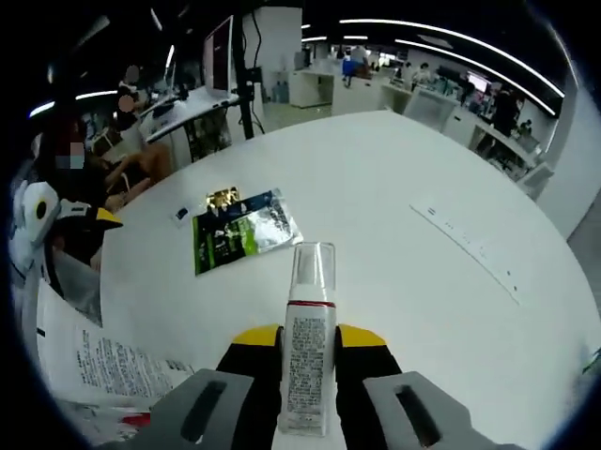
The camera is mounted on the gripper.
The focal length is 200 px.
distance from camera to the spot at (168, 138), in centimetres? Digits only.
118.0
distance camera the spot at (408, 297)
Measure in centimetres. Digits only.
21.9
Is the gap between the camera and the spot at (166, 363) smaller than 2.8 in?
no
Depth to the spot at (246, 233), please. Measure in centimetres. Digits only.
27.7
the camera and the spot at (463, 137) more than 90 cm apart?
yes
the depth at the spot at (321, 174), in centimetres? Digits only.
37.8
